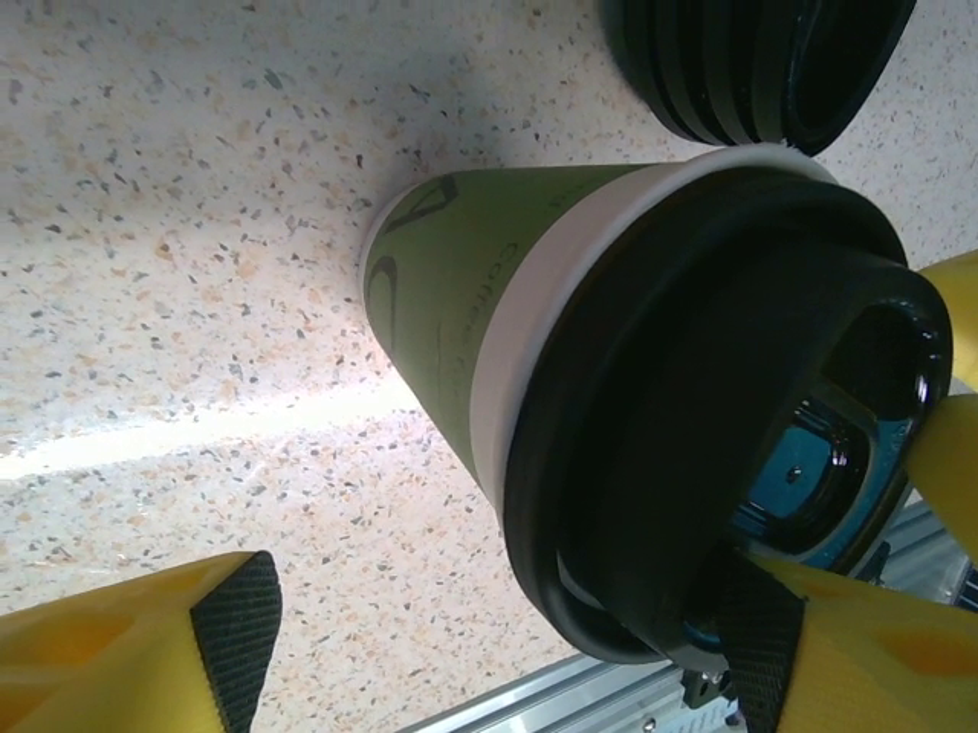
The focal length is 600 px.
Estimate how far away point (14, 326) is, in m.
0.141
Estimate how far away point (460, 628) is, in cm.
25.5
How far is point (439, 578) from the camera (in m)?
0.238
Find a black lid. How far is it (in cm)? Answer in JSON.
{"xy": [683, 355], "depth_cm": 7.6}
